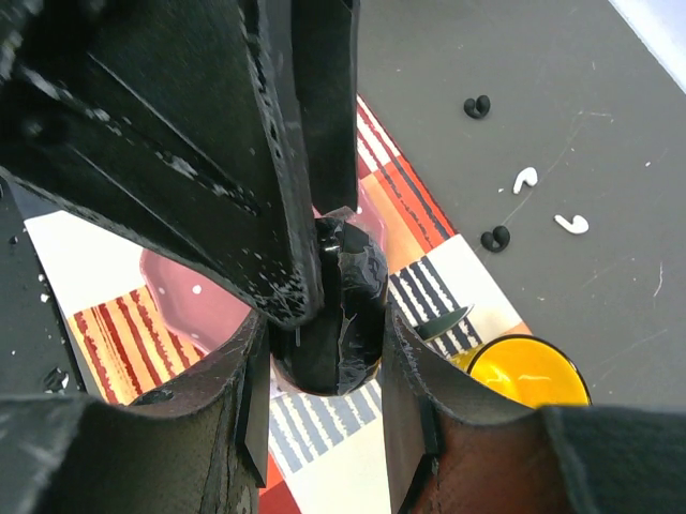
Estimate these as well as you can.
Which sits in front relative to the camera, pixel (647, 263) or pixel (197, 390)? Answer: Pixel (197, 390).
Which sits in front relative to the camera, pixel (264, 103) or pixel (421, 193)? Answer: Pixel (264, 103).
Which sits in front relative to the camera, pixel (99, 90) or pixel (64, 236)? Answer: Pixel (99, 90).
Is pixel (95, 30) less than 3 centimeters out from the lens? Return a boolean. Answer: False
What's the length of the vector from pixel (95, 30) to pixel (197, 390) in cm? Answer: 6.8 centimeters.
